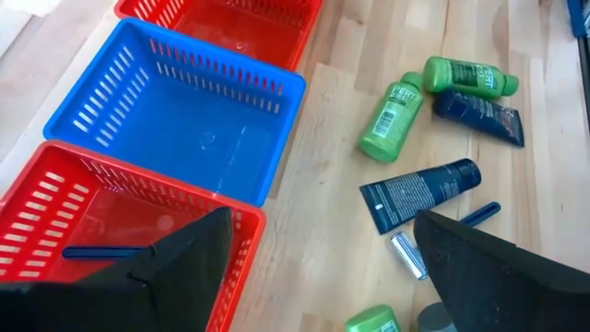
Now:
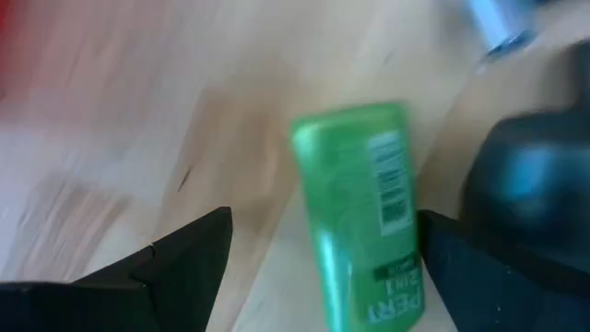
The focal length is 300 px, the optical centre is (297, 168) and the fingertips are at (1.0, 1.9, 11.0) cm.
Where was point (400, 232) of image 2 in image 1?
out of view
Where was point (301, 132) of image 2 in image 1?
[352, 328]
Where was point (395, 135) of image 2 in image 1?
[390, 322]
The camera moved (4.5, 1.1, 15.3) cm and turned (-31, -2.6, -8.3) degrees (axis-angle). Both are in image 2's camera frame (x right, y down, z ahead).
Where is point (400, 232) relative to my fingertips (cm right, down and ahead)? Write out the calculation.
Match in image 1: out of view, so can't triangulate
Depth ≈ 9.6 cm
Right of the camera = (x − centre x) × depth ÷ focal length = (400 − 297) × 9.6 ÷ 300 = 3.3 cm
Down from the camera = (y − centre y) × depth ÷ focal length = (232 − 168) × 9.6 ÷ 300 = 2.0 cm
Offset = (right, down, depth) − fingertips = (3.3, 2.0, 9.6) − (1.0, 1.9, 11.0) = (2.3, 0.1, -1.4) cm
Is that point where the fingertips would close? maybe
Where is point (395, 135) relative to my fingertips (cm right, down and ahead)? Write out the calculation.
Match in image 1: (390, 322)
Lens distortion: too large to triangulate
Depth ≈ 9.1 cm
Right of the camera = (x − centre x) × depth ÷ focal length = (395 − 297) × 9.1 ÷ 300 = 3.0 cm
Down from the camera = (y − centre y) × depth ÷ focal length = (135 − 168) × 9.1 ÷ 300 = -1.0 cm
Offset = (right, down, depth) − fingertips = (3.0, -1.0, 9.1) − (1.0, 1.9, 11.0) = (2.0, -2.9, -1.9) cm
Is that point where the fingertips would close? no
